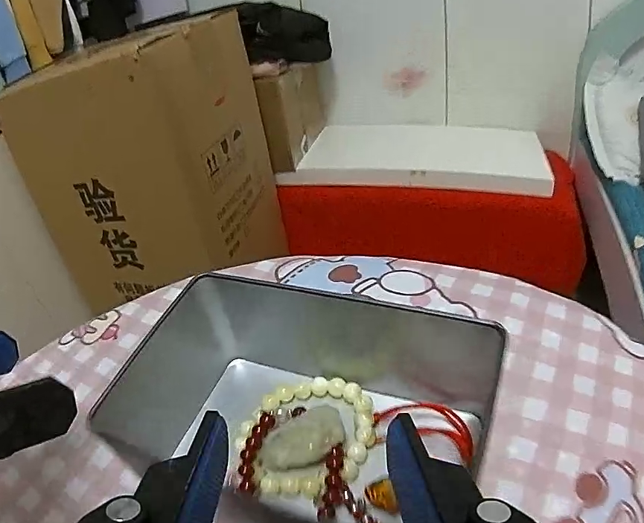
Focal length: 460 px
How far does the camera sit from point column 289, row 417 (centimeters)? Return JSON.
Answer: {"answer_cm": 21.4}
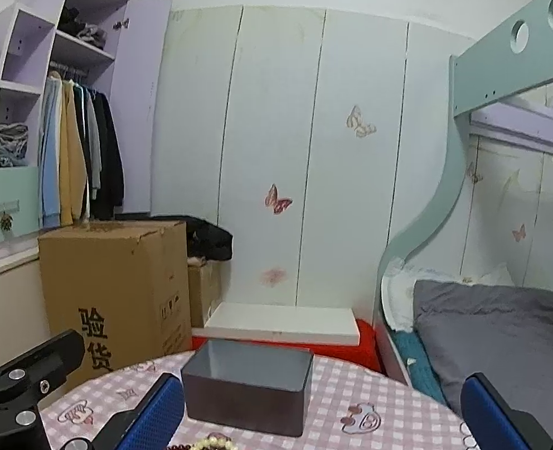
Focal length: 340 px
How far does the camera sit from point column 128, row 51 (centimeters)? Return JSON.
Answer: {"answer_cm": 143.6}
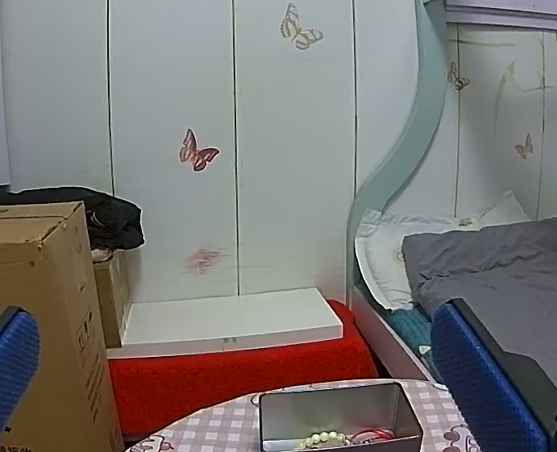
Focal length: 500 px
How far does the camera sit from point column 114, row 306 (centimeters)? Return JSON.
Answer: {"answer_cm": 127.3}
